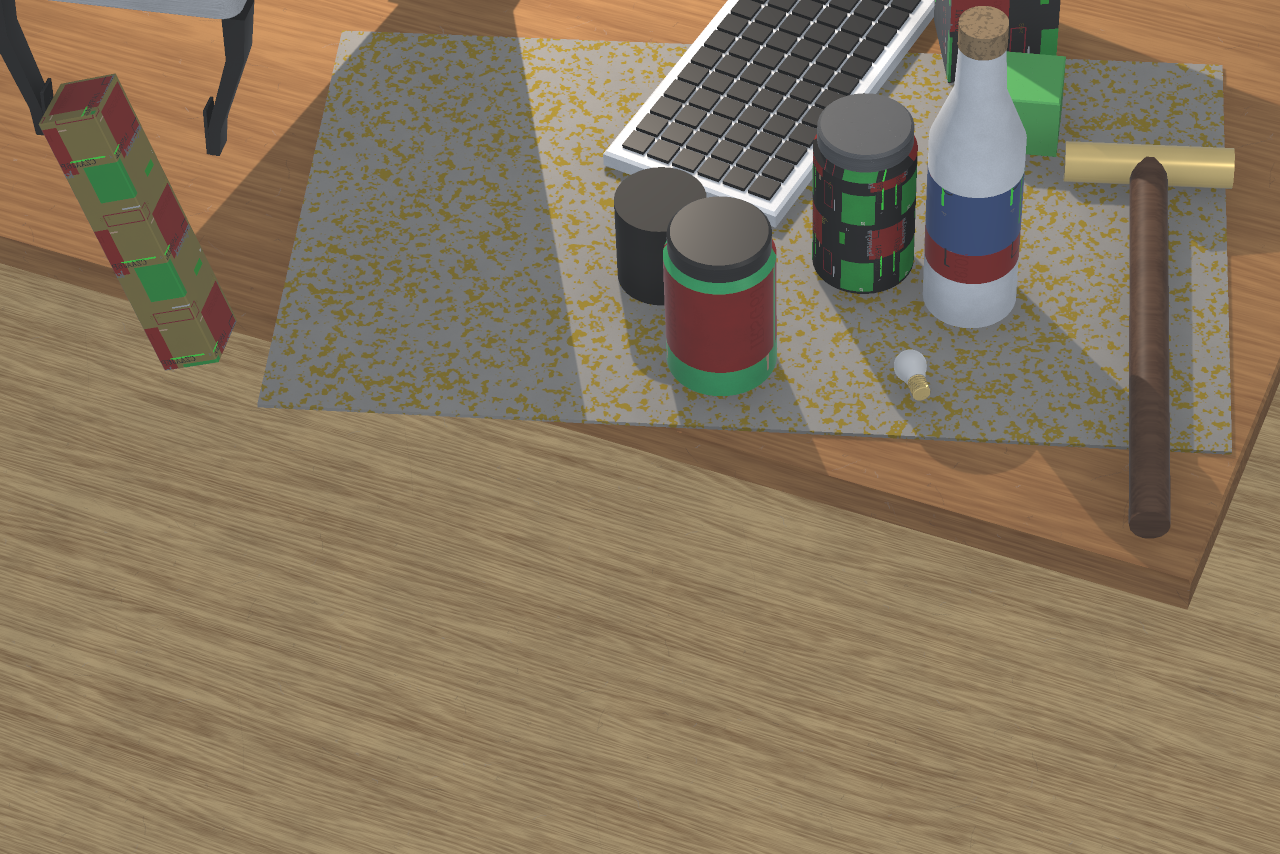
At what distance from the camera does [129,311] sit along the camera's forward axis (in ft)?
10.54

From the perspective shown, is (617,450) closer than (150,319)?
No

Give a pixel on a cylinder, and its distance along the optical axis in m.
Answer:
(648, 226), 2.232 m

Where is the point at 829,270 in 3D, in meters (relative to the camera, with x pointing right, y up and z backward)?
(0.122, 0.100, -2.267)

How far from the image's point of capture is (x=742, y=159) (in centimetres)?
234.2

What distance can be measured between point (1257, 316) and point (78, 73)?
0.83 meters

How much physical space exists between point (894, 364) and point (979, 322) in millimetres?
71

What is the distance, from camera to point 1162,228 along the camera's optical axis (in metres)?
2.28

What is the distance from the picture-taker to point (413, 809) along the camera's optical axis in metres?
2.83

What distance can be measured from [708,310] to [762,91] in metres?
0.28

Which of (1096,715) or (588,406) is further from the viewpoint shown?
(1096,715)

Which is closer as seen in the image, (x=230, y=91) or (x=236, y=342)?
(x=230, y=91)

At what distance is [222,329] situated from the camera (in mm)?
2166

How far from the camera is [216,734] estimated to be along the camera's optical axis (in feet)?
9.46

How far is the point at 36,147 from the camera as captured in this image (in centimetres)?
240.1

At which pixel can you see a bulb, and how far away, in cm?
(913,373), 220.7 cm

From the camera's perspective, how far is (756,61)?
240.7 cm

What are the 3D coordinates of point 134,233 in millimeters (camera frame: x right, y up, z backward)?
(-300, 115, -2100)

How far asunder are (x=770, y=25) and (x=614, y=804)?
70.6cm
